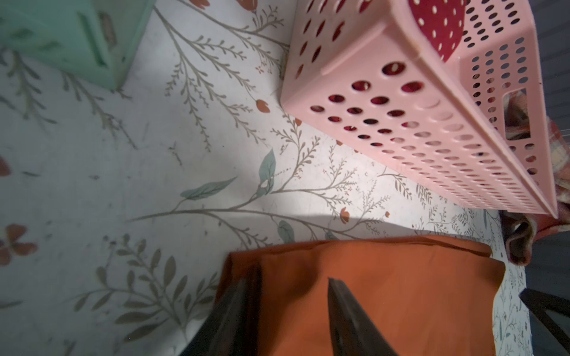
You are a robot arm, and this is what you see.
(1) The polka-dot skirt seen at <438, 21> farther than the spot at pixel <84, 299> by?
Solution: 1.2 in
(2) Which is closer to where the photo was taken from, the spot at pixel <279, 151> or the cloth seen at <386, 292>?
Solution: the spot at pixel <279, 151>
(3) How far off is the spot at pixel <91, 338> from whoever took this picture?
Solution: 2.9 in
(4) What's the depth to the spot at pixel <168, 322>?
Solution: 3.5 in
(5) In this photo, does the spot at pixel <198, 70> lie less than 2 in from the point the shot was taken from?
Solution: no
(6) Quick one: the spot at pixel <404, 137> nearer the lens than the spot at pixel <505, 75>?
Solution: yes
